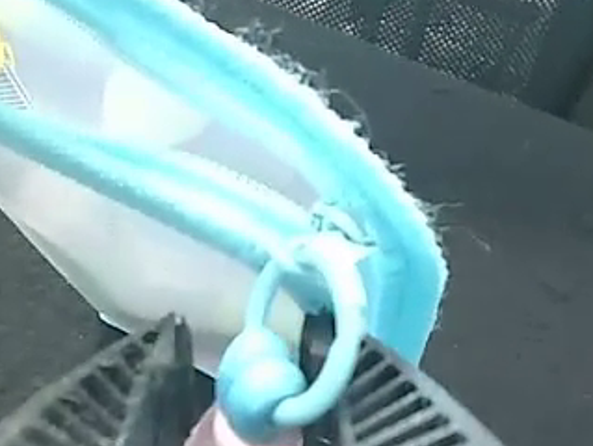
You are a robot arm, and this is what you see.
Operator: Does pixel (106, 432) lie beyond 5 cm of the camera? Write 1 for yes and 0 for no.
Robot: 1
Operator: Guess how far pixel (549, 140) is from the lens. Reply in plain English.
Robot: Around 42.7 cm.
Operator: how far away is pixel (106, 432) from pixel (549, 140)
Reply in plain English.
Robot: Best guess: 36.4 cm.
